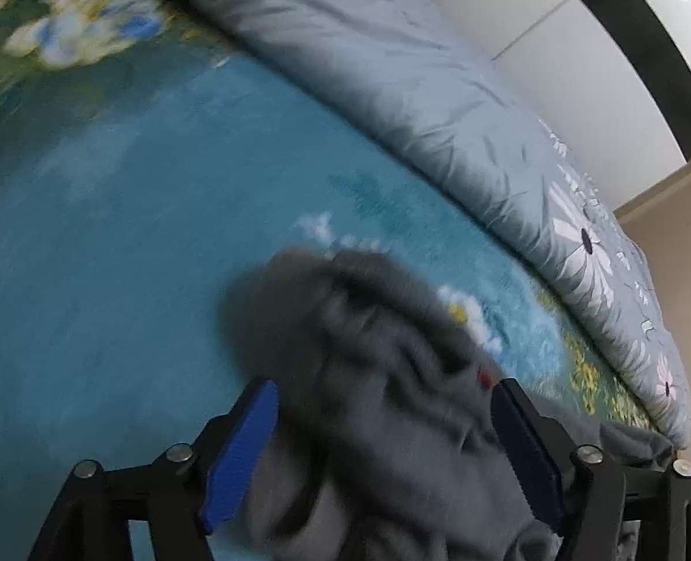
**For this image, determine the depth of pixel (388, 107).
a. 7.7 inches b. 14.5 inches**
b

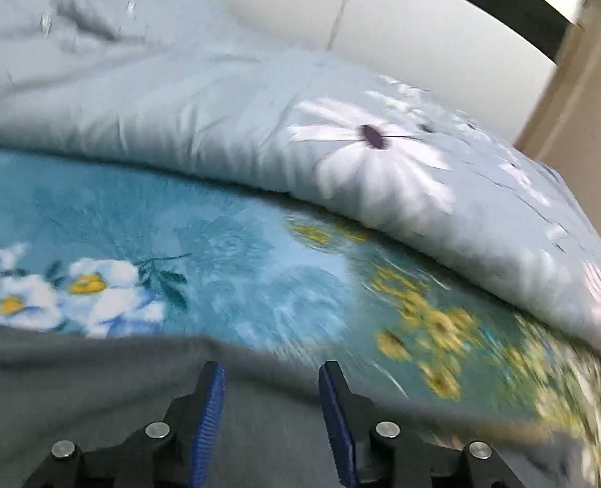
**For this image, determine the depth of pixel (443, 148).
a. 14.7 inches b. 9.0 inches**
a

